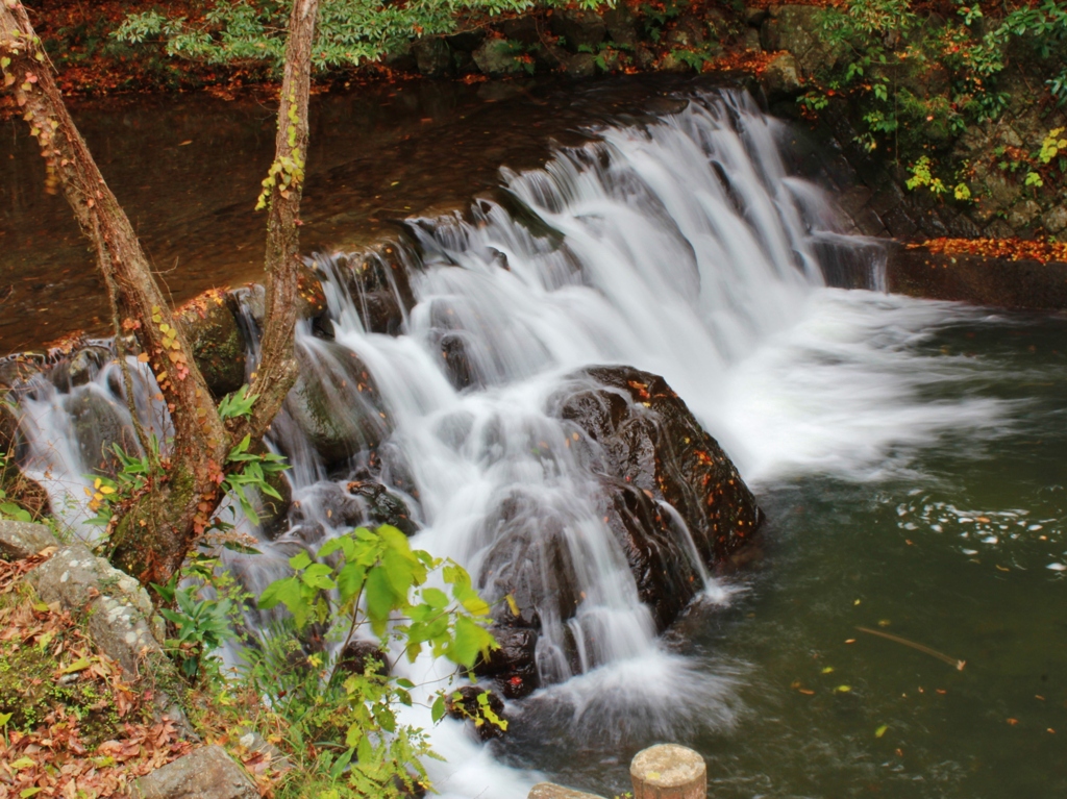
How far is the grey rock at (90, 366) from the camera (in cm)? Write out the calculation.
Edge pixels: (106, 348), (71, 385)
Physical size ≈ 33.6 cm
Apparent size = √((106 - 71)² + (385 - 348)²) = 51 px
Focal length ≈ 960 px
Depth = focal length · physical size / apparent size = 960 · 33.6 / 51 = 632.5 cm
